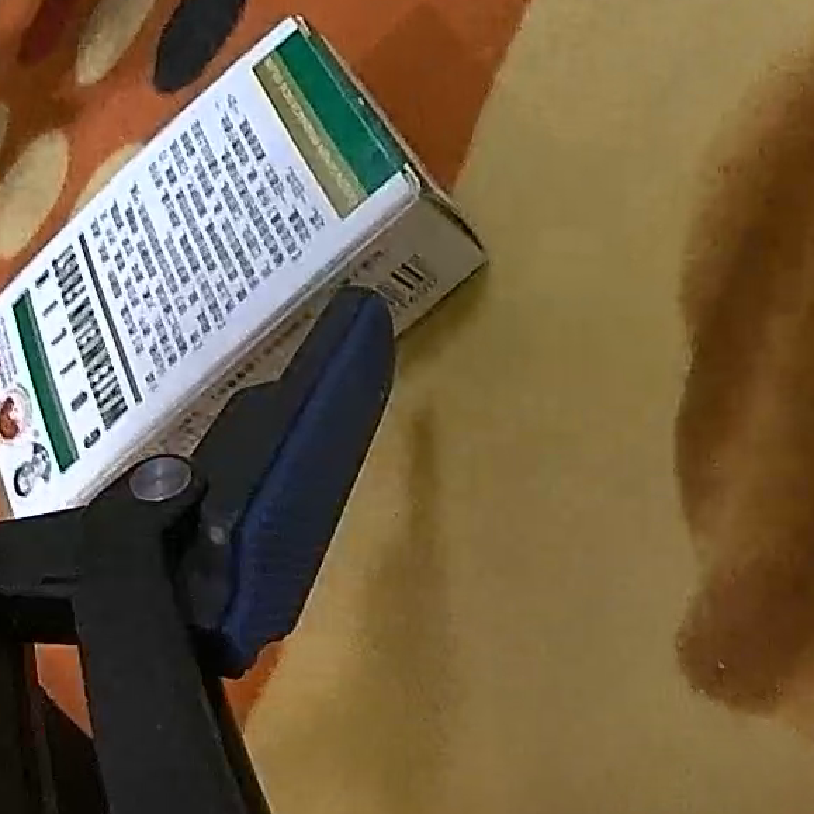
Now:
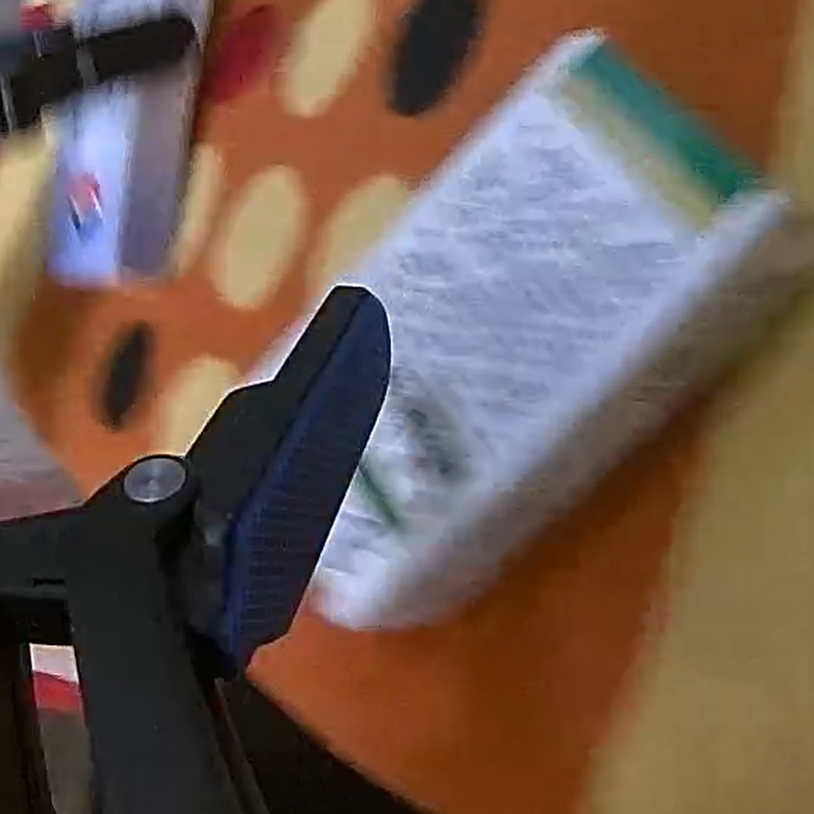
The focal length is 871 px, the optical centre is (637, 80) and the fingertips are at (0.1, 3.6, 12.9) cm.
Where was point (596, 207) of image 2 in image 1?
[266, 178]
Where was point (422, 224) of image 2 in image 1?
[132, 182]
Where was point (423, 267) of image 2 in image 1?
[126, 221]
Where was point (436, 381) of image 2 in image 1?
[120, 326]
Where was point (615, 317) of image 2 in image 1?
[260, 279]
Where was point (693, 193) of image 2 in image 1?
[344, 173]
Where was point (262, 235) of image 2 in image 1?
[31, 192]
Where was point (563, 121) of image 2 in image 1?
[255, 98]
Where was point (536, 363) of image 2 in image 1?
[195, 315]
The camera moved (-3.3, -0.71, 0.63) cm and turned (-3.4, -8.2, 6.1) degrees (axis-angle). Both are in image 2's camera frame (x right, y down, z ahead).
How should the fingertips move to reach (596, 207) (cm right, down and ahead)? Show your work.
Match in image 1: (266, 178)
Lens distortion: too large to triangulate
Depth by eye ≈ 13.4 cm
Right of the camera = (x − centre x) × depth ÷ focal length = (596 − 637) × 13.4 ÷ 871 = -0.6 cm
Down from the camera = (y − centre y) × depth ÷ focal length = (207 − 80) × 13.4 ÷ 871 = 2.0 cm
From the fingertips = (right, down, depth) − fingertips = (-0.6, 2.0, 13.4) − (0.1, 3.6, 12.9) = (-0.7, -1.6, 0.5) cm
Between the fingers? maybe
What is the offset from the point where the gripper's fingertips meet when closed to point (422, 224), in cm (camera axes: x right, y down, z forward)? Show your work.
Match in image 1: (132, 182)
Lens distortion: too large to triangulate
Depth by eye ≈ 14.8 cm
Right of the camera ≈ -3.8 cm
Down from the camera ≈ 2.5 cm
From the fingertips = (right, down, depth) − fingertips = (-3.8, 2.5, 14.8) − (0.1, 3.6, 12.9) = (-3.9, -1.1, 1.9) cm
Between the fingers? no
